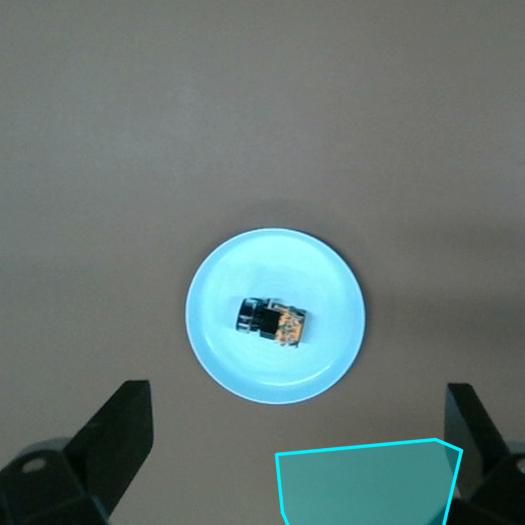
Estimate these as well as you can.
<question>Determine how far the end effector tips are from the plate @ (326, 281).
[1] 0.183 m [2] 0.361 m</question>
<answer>[2] 0.361 m</answer>
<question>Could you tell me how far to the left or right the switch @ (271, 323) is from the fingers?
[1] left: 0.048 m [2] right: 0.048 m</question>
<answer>[1] left: 0.048 m</answer>
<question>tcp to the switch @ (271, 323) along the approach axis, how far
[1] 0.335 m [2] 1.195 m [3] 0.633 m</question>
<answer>[1] 0.335 m</answer>
